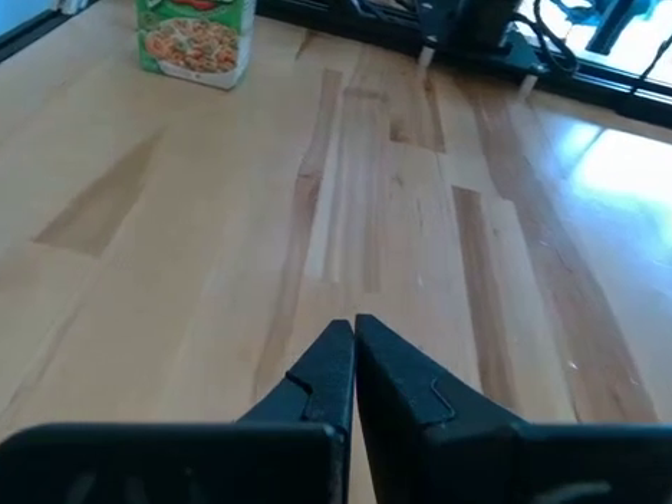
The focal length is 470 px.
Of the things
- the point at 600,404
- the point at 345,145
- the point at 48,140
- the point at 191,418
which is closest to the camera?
the point at 191,418

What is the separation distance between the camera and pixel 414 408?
6.3 cm

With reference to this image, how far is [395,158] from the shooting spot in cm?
33.2

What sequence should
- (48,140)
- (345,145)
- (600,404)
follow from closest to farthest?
(600,404) < (48,140) < (345,145)

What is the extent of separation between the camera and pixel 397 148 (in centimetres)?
34.2

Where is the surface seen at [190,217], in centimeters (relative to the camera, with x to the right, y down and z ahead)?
(-7.7, -1.8, 24.1)

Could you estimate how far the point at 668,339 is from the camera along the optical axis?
0.27m

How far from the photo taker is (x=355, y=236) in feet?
0.86

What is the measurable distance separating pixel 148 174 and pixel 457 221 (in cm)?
18.7

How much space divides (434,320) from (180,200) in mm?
148

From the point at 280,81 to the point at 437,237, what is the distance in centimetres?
19.2

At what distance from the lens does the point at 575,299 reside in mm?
271

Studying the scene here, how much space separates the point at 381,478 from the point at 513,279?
21.2 cm

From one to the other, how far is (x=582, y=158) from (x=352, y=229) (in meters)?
0.25

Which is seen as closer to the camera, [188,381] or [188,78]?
[188,381]

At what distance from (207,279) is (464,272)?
14.0cm

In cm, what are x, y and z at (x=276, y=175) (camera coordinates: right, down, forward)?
(-3.7, -4.7, 28.4)

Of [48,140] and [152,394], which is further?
[48,140]

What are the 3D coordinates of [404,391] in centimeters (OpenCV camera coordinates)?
(1.0, 2.0, 6.8)

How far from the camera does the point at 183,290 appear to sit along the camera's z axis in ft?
0.68

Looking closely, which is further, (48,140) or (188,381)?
(48,140)

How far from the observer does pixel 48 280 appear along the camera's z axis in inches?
7.63

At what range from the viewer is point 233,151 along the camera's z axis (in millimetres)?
292
